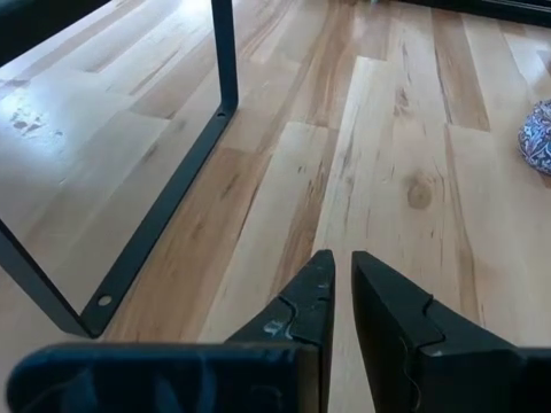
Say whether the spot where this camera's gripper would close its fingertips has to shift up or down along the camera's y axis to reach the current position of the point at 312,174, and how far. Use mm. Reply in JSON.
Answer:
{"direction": "up", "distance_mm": 43}

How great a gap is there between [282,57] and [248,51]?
0.120ft

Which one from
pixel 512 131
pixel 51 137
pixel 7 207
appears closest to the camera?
pixel 7 207

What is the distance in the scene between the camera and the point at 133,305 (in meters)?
0.191

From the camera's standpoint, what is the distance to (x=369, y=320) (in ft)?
0.266

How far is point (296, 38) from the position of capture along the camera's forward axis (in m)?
0.415

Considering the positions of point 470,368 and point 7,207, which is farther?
point 7,207

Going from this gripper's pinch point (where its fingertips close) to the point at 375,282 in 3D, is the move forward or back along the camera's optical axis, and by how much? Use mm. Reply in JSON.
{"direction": "back", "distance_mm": 28}

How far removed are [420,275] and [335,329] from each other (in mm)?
62

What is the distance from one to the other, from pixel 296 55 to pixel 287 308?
0.363 meters

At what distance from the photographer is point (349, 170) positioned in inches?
10.53

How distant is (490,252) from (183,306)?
184 mm

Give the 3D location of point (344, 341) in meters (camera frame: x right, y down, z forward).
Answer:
(0.034, 0.066, 0.180)

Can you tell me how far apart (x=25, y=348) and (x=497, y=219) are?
275mm

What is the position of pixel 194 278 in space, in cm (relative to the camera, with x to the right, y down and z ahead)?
(-4.3, 3.8, 20.3)

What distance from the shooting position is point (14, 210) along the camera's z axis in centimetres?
23.1

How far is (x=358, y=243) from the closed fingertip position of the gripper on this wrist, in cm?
11.8

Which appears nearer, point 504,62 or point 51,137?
point 51,137

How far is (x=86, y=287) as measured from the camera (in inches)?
7.77

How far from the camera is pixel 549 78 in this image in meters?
0.388

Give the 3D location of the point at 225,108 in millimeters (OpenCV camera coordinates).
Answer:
(-40, -81, 312)

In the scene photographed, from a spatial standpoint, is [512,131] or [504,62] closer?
[512,131]

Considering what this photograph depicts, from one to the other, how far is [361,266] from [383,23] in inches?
18.24

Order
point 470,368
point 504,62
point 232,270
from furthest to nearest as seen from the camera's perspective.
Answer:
point 504,62 → point 232,270 → point 470,368

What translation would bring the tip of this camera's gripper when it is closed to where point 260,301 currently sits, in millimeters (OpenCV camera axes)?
(-28, 29, 86)

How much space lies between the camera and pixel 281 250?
0.217 meters

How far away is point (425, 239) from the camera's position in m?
0.225
